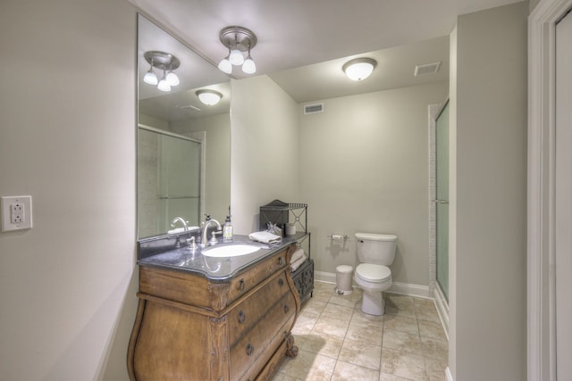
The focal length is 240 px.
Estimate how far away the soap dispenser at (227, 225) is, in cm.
182.5
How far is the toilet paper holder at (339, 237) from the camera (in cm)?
320.3
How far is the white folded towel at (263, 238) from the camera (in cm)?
176.0
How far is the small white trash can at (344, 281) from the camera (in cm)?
295.9
